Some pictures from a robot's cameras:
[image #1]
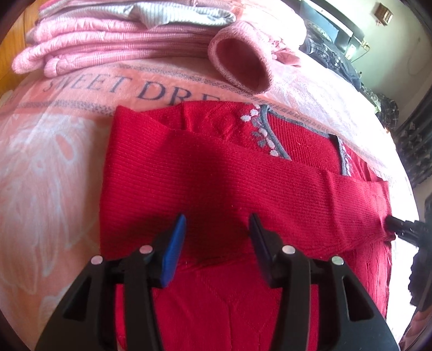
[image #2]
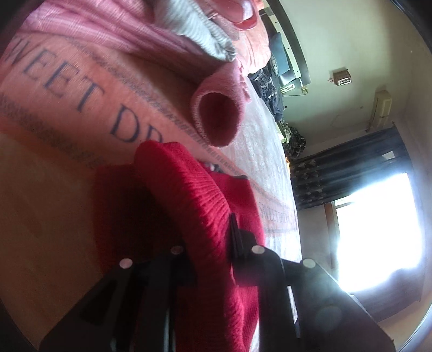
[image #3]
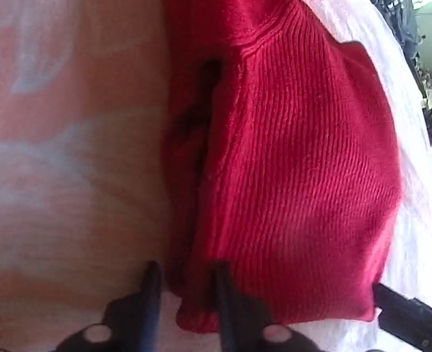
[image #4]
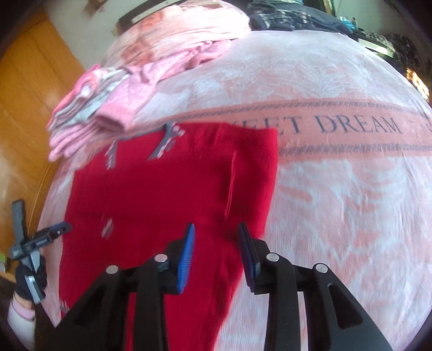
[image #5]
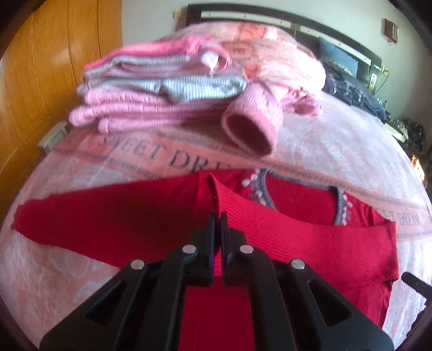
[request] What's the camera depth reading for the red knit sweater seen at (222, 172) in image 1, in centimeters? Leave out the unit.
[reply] 14.2
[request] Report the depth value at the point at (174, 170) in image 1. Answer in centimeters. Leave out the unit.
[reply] 13.7
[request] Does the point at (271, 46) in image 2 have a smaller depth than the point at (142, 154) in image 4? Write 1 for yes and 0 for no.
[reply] 0
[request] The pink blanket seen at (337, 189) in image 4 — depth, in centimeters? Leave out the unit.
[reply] 15.9
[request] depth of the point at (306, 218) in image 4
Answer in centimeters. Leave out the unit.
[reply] 15.9
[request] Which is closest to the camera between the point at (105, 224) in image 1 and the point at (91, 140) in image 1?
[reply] point at (105, 224) in image 1
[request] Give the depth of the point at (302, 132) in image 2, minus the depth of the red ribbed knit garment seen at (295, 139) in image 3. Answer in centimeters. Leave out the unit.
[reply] 223.2
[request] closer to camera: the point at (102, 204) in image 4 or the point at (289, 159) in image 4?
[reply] point at (289, 159) in image 4
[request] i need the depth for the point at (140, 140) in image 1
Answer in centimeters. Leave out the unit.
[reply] 13.6
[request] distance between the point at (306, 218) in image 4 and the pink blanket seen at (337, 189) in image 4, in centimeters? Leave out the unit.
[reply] 5.7
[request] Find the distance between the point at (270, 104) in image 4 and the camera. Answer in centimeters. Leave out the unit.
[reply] 26.3
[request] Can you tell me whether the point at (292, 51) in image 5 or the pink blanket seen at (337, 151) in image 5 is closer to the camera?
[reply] pink blanket seen at (337, 151) in image 5
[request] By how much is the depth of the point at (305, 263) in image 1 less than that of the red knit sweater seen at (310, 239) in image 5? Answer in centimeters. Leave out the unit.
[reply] 12.7
